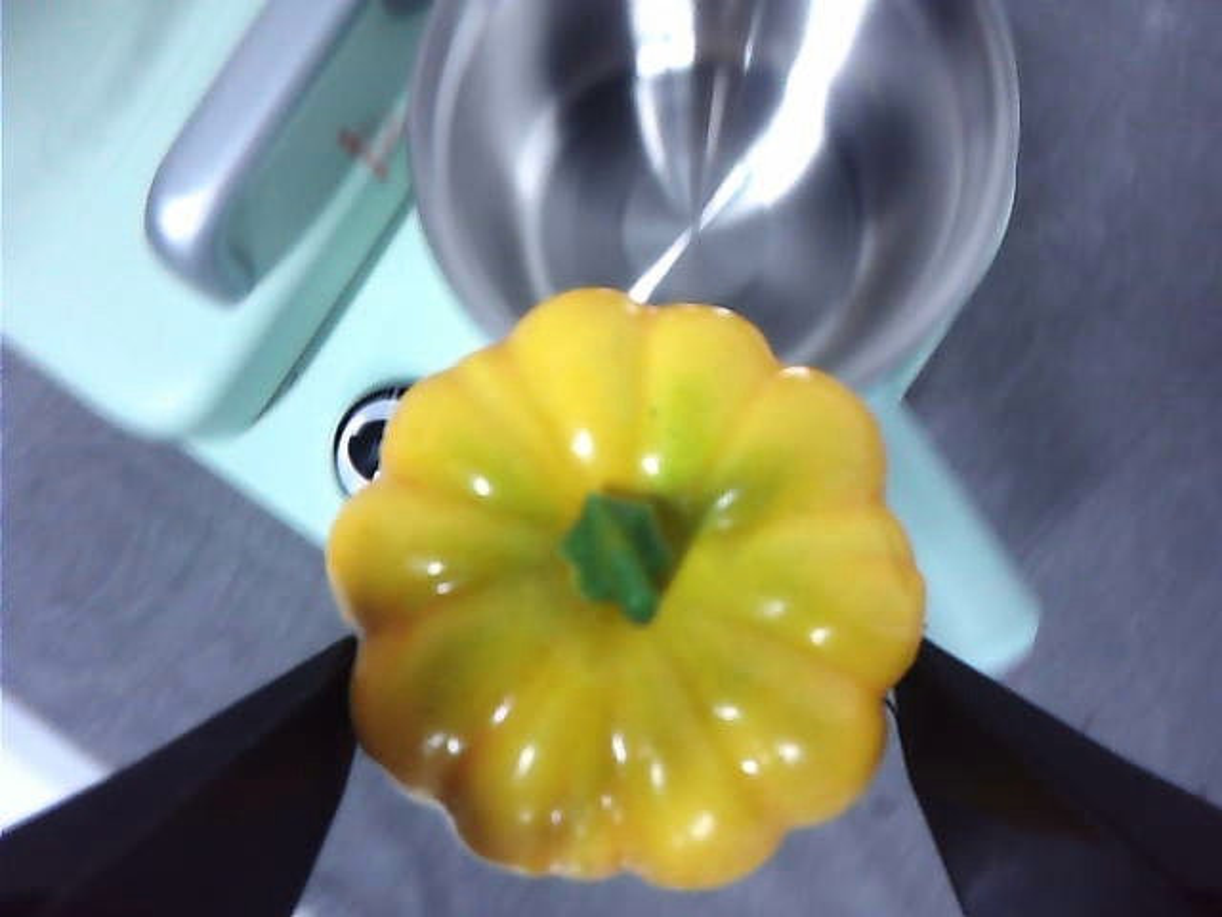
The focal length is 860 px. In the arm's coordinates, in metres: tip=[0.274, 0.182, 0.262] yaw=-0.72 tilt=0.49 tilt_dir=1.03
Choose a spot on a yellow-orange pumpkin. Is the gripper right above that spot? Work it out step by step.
Yellow-orange pumpkin: at (631, 593)
Where the gripper would land: (633, 662)
Error right in the picture ≈ 0.002 m
Error up in the picture ≈ 0.011 m
Picture right, in the arm's axes = (cos(yaw), sin(yaw)) = (cos(-0.72), sin(-0.72)) = (0.752, -0.659)
Picture up, in the arm's axes = (-sin(yaw), cos(yaw)) = (0.659, 0.752)
Move = error right · picture right + error up · picture up = 0.002 · (0.752, -0.659) + 0.011 · (0.659, 0.752) = (0.009, 0.007) m
Target = tip + move = (0.274, 0.182) + (0.009, 0.007) = (0.283, 0.189) m
Length of the move = √(0.009² + 0.007²) = 0.011 m
Lined up (within 0.02 m)? 0.011 < 0.02, so yes
